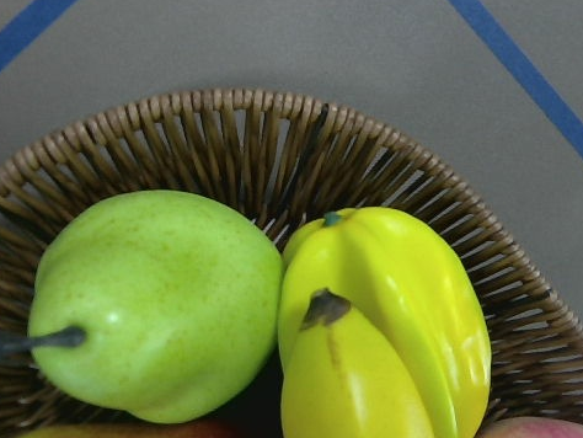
**Question:** Estimate the real-world distance between point <42, 211> and point <509, 14>. [centimetres]
**Answer:** ~19.7 cm

**Question:** Estimate the real-world distance between point <351, 410> and point <165, 405>. [centimetres]
**Answer:** ~5.7 cm

**Question:** Estimate the real-world distance between point <504, 124> and point <552, 231>. [centimetres]
**Answer:** ~5.2 cm

**Question:** What's the z-distance of point <42, 211> from the camera, in centimetres?
**Answer:** ~18.5 cm

